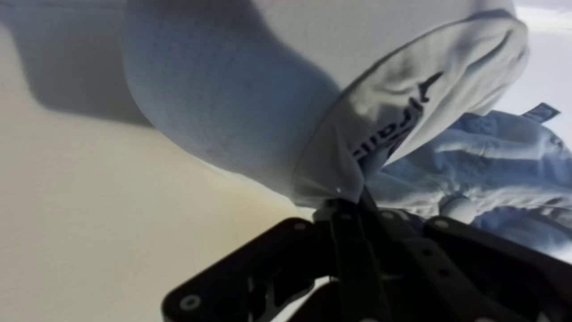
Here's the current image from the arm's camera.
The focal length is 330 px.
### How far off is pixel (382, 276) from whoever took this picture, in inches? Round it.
4 in

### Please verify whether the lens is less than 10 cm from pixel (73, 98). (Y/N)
N

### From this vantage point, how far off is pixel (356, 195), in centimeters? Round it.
14 cm

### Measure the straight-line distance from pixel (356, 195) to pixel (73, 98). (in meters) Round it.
0.14 m

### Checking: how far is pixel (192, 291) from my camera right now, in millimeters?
88 mm

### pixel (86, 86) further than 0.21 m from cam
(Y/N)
N

